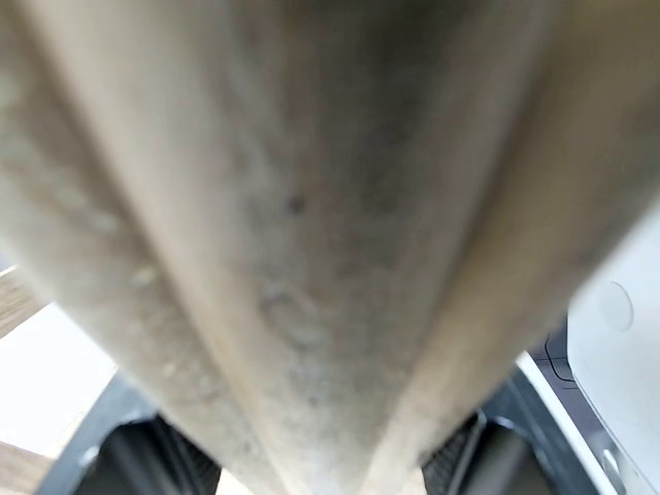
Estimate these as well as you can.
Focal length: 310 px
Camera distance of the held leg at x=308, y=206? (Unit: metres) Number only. 0.038
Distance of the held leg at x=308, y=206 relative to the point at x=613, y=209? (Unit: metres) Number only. 0.040
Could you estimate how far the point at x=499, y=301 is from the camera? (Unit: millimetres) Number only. 46
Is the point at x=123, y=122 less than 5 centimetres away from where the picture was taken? yes
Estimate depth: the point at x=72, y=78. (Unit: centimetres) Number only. 3.5
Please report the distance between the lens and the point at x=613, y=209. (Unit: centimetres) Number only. 4.1
